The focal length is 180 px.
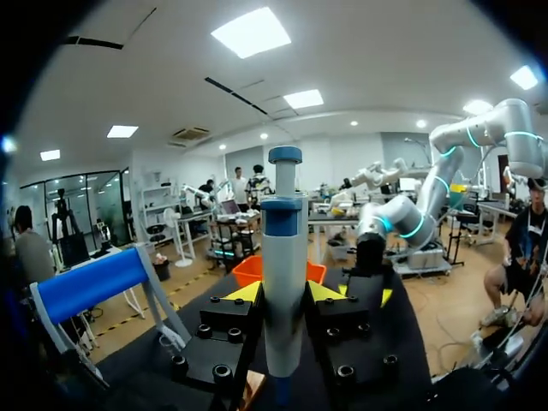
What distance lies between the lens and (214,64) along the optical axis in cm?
147.8

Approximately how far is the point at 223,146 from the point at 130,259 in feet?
18.526

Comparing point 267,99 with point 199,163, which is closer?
point 267,99

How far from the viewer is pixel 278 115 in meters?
3.484

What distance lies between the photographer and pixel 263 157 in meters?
5.762

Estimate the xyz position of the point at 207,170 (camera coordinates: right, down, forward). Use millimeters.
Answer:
(-2551, -1480, 5716)

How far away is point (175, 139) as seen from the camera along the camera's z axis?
3705mm

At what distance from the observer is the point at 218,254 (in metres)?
2.748

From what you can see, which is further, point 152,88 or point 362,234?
point 152,88

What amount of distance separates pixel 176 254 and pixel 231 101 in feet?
10.025

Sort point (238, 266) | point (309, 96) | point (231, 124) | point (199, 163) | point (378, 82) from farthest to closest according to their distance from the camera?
point (199, 163) → point (231, 124) → point (309, 96) → point (378, 82) → point (238, 266)

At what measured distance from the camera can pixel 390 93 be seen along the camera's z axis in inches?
89.45

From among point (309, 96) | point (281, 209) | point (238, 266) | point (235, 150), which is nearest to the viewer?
point (281, 209)

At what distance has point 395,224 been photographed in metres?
0.468

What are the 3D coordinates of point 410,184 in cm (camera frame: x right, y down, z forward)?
(353.1, -81.9, 407.4)

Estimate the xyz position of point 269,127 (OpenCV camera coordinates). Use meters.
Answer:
(-0.312, -2.056, 3.945)

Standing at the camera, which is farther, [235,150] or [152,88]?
[235,150]

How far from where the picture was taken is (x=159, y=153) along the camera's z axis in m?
3.976

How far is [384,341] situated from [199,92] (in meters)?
3.072

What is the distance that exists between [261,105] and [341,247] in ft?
9.099

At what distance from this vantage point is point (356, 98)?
2659 mm

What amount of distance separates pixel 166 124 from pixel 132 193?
2081 mm

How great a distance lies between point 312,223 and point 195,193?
1951mm
